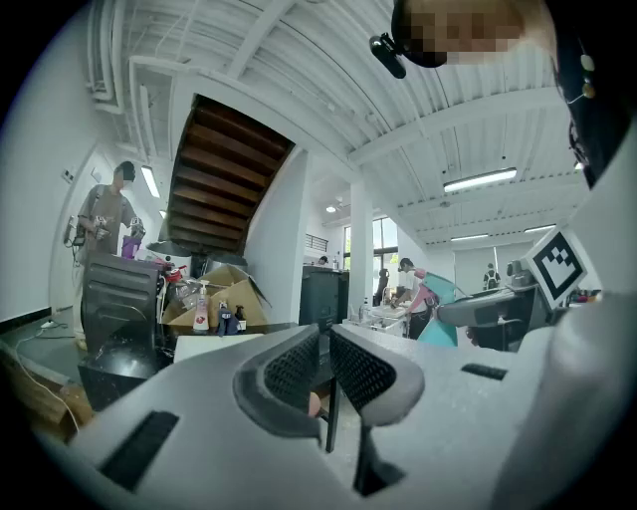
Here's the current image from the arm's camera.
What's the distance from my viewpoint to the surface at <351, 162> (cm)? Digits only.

179.3

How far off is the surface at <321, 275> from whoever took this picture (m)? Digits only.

1.577

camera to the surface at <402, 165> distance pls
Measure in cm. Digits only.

190.4

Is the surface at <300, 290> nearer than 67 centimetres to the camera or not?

No.

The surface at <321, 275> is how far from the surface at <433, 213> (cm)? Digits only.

339.5

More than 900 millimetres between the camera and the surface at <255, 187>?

Yes.

